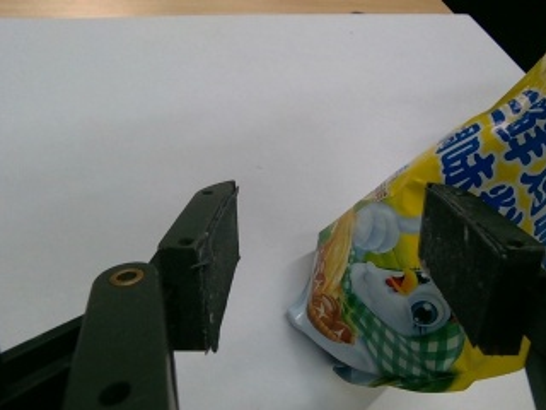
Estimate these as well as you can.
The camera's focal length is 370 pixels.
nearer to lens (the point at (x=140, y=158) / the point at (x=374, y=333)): The point at (x=374, y=333).
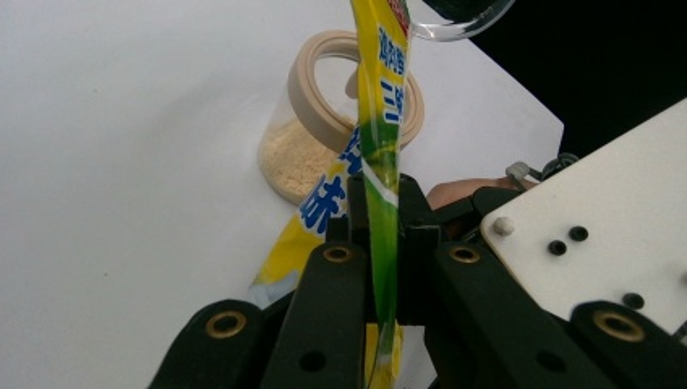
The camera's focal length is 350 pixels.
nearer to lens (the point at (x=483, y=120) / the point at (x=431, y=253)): The point at (x=431, y=253).
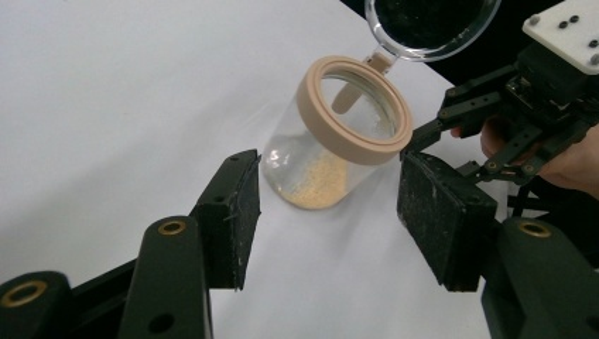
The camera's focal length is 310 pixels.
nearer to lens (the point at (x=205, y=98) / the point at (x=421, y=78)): The point at (x=205, y=98).
